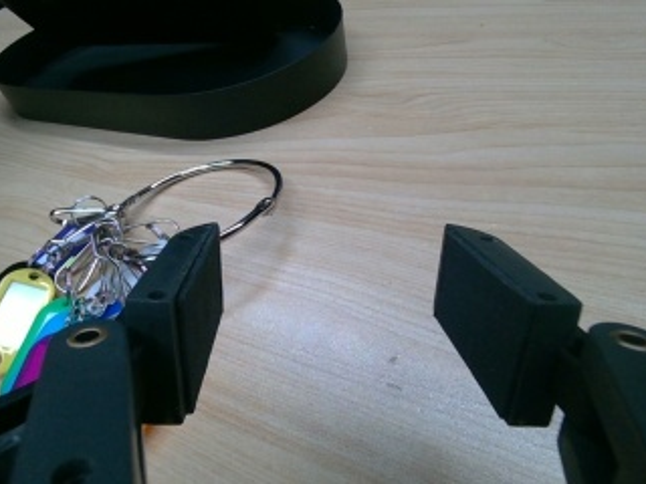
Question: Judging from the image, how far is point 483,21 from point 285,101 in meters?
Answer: 0.158

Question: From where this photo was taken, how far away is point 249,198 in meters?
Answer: 0.213

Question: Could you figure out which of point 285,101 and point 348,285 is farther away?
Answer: point 285,101

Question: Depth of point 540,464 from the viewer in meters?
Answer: 0.120

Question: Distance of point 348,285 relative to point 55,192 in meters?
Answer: 0.187

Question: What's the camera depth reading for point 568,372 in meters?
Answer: 0.073

